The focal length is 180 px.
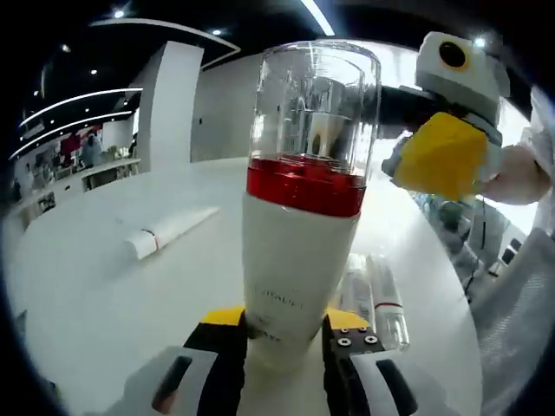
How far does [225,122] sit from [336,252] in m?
3.121

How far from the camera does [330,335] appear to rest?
0.073m

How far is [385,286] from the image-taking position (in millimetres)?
148

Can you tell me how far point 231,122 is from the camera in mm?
2473

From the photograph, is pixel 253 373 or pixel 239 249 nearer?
pixel 253 373

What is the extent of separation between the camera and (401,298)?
0.559 ft

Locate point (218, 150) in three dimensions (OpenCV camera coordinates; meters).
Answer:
(-1.120, -1.267, 2.739)

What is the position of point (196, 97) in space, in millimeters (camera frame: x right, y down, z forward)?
(-1687, -2425, 2517)

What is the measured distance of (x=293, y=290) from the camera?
6.6 cm

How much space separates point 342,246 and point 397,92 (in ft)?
0.387

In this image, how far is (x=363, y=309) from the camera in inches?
4.81

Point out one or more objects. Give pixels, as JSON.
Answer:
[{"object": "round white desk", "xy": [104, 295]}, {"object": "thin red ring", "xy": [156, 241]}]

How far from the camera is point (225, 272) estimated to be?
19.0 centimetres

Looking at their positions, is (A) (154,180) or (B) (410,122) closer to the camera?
(B) (410,122)

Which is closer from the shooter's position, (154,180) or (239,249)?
(239,249)

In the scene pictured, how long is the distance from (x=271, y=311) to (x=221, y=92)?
3380 mm

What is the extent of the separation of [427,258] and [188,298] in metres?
0.358

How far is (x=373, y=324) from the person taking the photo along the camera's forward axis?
0.110m
